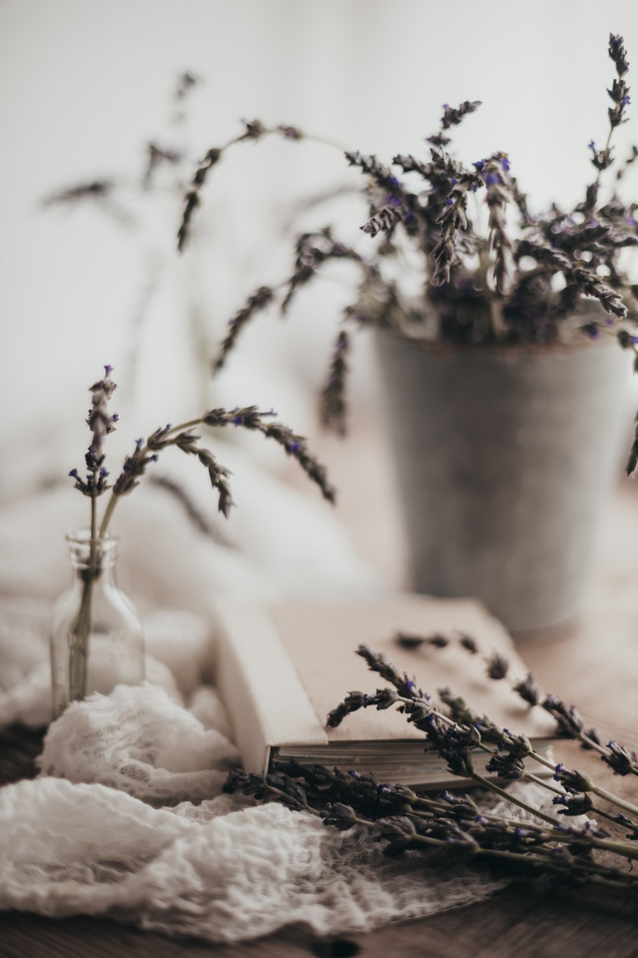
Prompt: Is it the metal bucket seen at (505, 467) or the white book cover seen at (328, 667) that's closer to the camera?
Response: The white book cover.

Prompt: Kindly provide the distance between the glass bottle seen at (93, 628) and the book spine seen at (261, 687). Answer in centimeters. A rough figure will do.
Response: Around 9 centimeters.

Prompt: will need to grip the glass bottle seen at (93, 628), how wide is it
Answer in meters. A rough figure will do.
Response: Around 0.04 meters.

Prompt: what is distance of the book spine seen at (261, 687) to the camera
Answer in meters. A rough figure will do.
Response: Around 0.61 meters.

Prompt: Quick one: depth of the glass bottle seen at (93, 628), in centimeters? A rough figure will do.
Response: Around 61 centimeters.

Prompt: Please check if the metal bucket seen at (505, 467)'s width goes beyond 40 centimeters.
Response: No.

